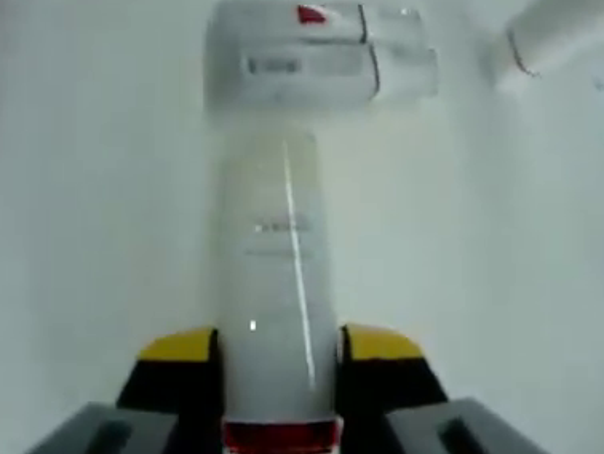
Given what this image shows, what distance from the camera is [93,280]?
0.529ft

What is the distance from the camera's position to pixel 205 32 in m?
0.172

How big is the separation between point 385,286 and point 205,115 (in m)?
0.139

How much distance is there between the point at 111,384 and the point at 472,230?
238mm

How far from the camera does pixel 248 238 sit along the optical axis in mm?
100

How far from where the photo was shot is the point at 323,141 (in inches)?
7.07

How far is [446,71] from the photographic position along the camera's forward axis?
193 millimetres

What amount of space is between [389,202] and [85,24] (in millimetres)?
232

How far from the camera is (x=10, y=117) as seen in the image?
152 millimetres

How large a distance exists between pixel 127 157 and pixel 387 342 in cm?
15.9

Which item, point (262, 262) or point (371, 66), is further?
point (371, 66)

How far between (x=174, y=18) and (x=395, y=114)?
15.2 centimetres

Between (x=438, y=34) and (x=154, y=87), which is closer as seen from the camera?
(x=154, y=87)

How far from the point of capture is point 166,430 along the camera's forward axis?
2.24 inches

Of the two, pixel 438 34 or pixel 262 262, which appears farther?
pixel 438 34

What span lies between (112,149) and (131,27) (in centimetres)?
8.3

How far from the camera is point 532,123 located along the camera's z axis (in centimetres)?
20.3

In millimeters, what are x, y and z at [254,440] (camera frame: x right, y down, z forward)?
(-13, 67, 88)

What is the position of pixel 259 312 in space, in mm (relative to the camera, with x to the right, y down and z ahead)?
(-12, 26, 97)

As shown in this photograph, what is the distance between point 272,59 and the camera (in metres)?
0.149

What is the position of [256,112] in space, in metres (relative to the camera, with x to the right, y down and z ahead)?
(-0.025, -0.063, 0.176)
